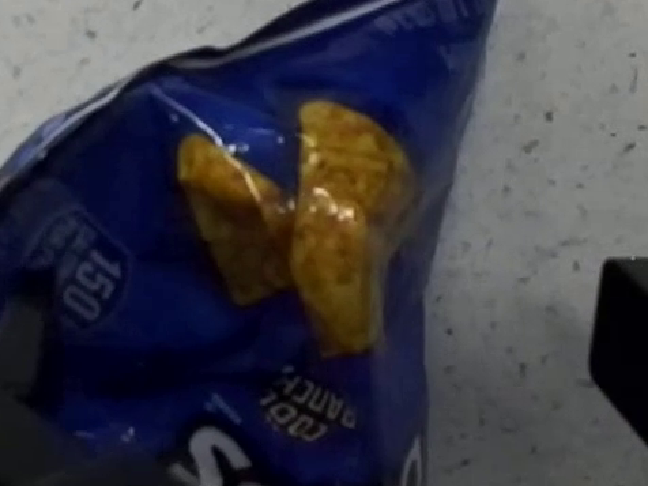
Camera distance of the blue packet located at (234, 338)?
A: 2.4 inches
B: 6.5 inches
C: 4.0 inches
B
Please determine whether pixel (613, 27) is closer to the camera than pixel (630, 264).
A: No
B: Yes
A
What's the depth of pixel (83, 161) in this frame?
A: 0.6 inches
B: 6.0 inches
C: 1.4 inches
D: 2.9 inches
B
What's the range from the camera to pixel (637, 463)?
A: 13.6 inches
B: 19.2 inches
C: 27.0 inches
D: 9.6 inches
D
Is pixel (128, 108) at less than 10 inches from the camera?
A: No
B: Yes
B
how far away is pixel (253, 153) from the camera in this shot
A: 1.5 inches
B: 3.0 inches
C: 6.3 inches
D: 13.0 inches
C
Report the depth value at pixel (398, 153).
A: 6.8 inches
B: 3.9 inches
A
Distance of the blue packet located at (234, 338) relative to pixel (630, 264)?
A: 0.6 inches
B: 1.2 inches
C: 2.4 inches
D: 0.3 inches
C
